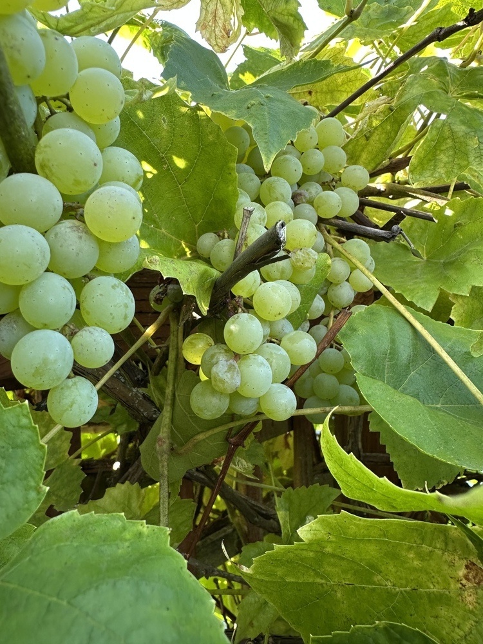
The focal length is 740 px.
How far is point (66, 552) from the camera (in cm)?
17.6
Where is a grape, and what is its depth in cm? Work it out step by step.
Position in the image: (56, 66)
Endpoints: (53, 95), (58, 33)
Apparent size = √((58 − 53)² + (95 − 33)²) = 62 px
Physical size ≈ 1.6 cm
Depth = focal length × physical size / apparent size = 740 × 1.6 / 62 = 19.1 cm
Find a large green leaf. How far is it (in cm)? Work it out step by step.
Position in the image: (179, 173)
Endpoints: (164, 96), (193, 250)
Apparent size = √((193 − 164)² + (250 − 96)²) = 157 px
Physical size ≈ 5.4 cm
Depth = focal length × physical size / apparent size = 740 × 5.4 / 157 = 25.5 cm
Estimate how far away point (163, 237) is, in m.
0.262
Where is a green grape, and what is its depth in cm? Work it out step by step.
Position in the image: (69, 160)
Endpoints: (40, 139), (96, 182)
Apparent size = √((96 − 40)² + (182 − 139)²) = 71 px
Physical size ≈ 1.8 cm
Depth = focal length × physical size / apparent size = 740 × 1.8 / 71 = 18.8 cm
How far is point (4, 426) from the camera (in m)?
0.184
